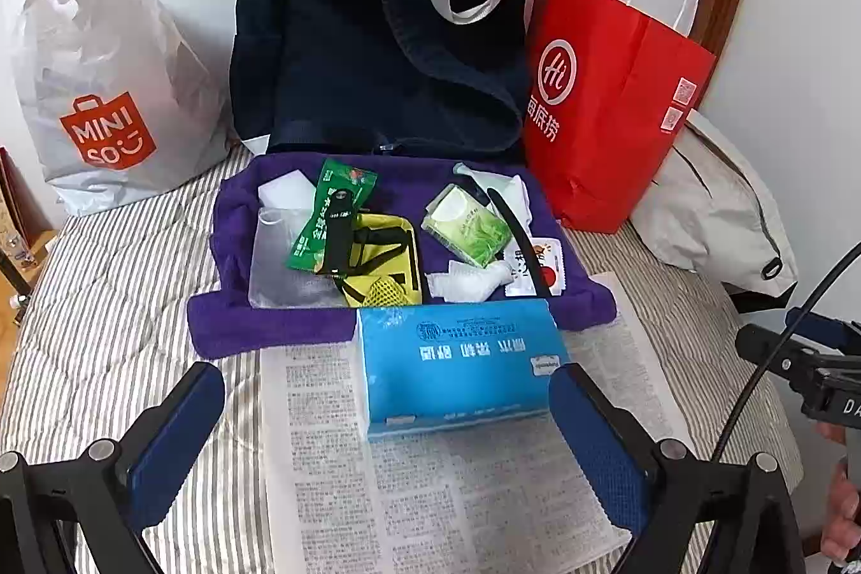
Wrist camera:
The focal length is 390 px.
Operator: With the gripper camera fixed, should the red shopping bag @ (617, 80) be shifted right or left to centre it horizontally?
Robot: Left.
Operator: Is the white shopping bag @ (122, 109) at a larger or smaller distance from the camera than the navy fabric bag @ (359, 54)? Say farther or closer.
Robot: Closer.
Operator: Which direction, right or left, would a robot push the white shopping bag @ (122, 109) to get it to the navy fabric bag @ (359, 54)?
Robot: Right.
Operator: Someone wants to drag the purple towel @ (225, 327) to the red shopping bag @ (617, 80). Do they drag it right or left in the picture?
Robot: Right.
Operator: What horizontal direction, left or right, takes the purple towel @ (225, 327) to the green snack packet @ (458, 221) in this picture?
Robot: Right.
